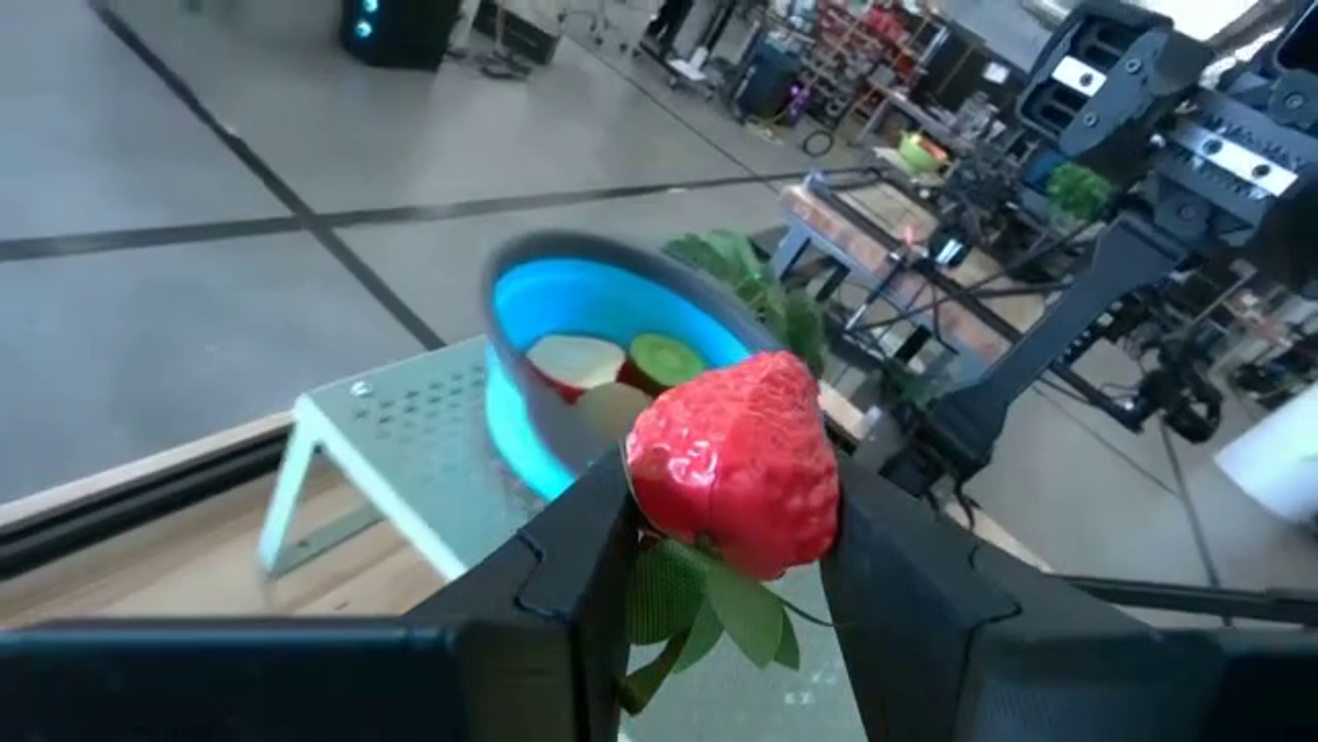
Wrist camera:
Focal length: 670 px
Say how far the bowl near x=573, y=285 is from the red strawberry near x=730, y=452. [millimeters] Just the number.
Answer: 328
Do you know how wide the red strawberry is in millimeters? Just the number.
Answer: 28
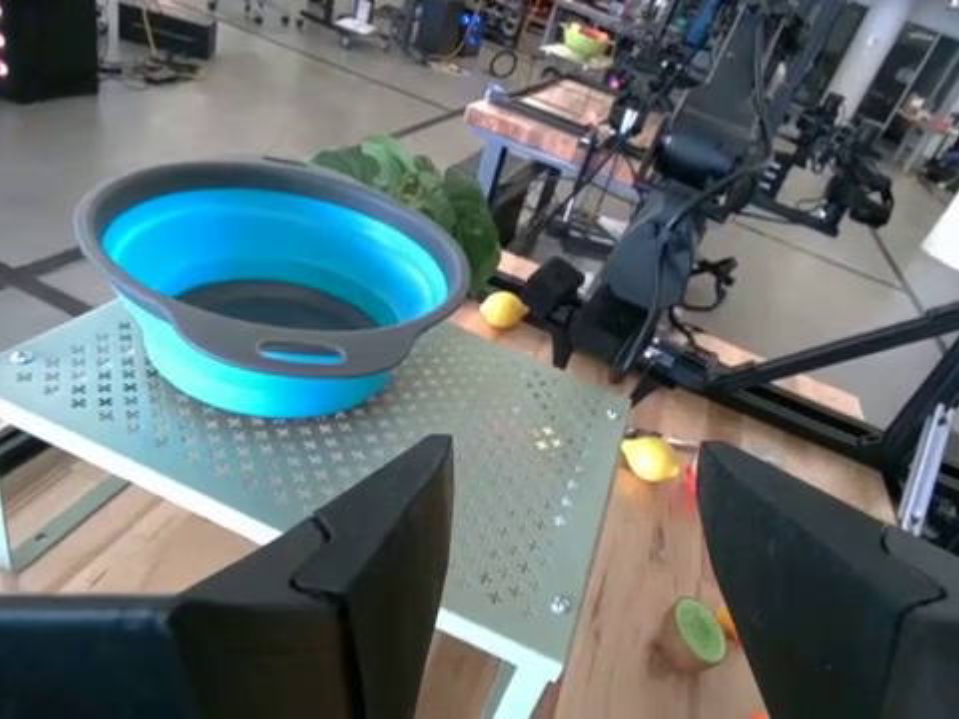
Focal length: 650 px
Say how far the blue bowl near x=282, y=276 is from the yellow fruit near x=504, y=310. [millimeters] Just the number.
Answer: 377
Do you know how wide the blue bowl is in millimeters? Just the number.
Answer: 167
